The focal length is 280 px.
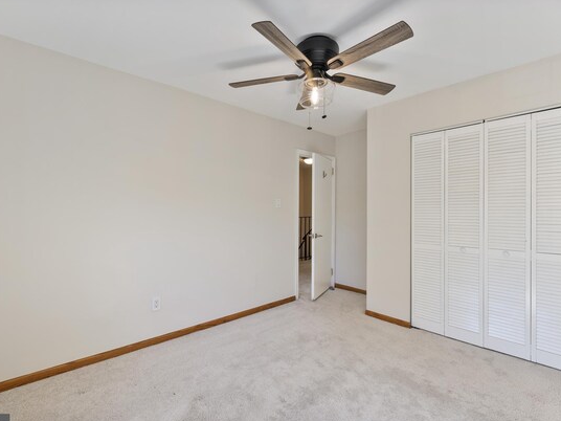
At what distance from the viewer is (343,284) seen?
14.4 feet

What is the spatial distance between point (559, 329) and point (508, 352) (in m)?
0.42

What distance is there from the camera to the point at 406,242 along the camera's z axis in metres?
3.02

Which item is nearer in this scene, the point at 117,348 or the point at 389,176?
the point at 117,348

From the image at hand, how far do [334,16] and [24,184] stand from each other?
2365mm

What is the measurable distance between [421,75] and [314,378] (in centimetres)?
266

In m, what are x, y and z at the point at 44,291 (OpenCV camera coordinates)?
(-1.74, 0.60, 1.99)

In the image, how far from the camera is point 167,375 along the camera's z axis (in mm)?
2065

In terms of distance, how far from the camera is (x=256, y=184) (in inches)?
134

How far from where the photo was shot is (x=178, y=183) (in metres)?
2.71

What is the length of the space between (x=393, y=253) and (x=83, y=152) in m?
3.11

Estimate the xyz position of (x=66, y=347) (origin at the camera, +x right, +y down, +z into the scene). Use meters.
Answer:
(-1.65, 1.05, 2.08)

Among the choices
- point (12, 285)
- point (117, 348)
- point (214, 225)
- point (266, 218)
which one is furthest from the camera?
point (266, 218)

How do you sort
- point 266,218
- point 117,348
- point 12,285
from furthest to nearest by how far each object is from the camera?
point 266,218 > point 117,348 > point 12,285

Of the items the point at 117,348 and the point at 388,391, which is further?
the point at 117,348

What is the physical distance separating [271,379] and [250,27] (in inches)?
96.0

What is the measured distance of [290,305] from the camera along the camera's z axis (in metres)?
3.65

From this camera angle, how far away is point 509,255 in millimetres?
2433

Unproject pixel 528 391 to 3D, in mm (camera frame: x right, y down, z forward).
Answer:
(1694, 1239, 1954)

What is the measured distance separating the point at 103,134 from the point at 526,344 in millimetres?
3872

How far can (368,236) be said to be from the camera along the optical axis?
3.31 metres

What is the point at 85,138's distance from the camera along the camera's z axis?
7.14ft

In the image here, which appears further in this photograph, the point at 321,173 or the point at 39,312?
the point at 321,173
